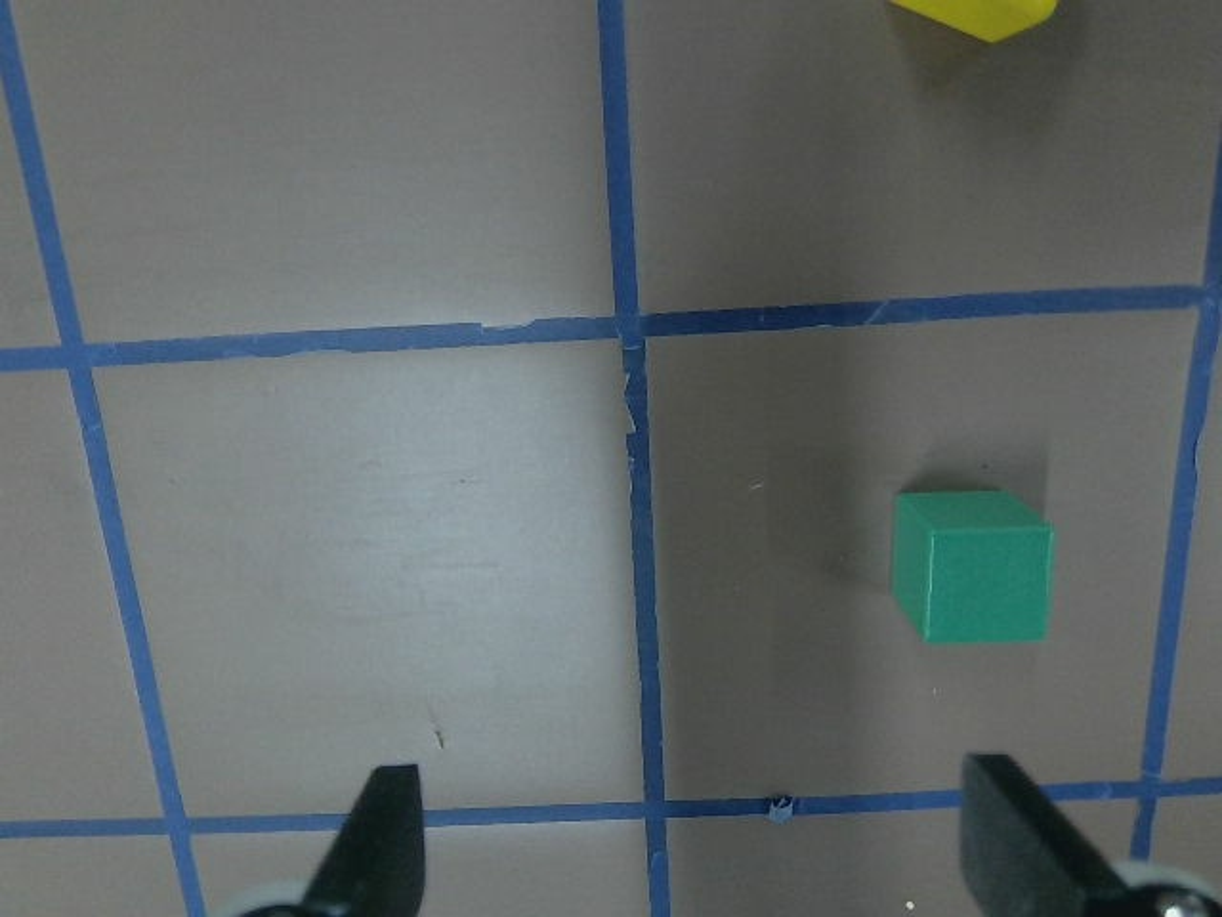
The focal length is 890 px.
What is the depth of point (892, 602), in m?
0.41
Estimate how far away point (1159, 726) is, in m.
0.42
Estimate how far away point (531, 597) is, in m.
0.41
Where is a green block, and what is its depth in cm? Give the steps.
Position in the image: (969, 553)
Edge pixels: (892, 567), (1051, 567)
Size in pixels = 1051 - 892 = 159 px
Actual size ≈ 6.5 cm
Depth = focal length * actual size / size in pixels = 890 * 6.5 / 159 = 36.4 cm
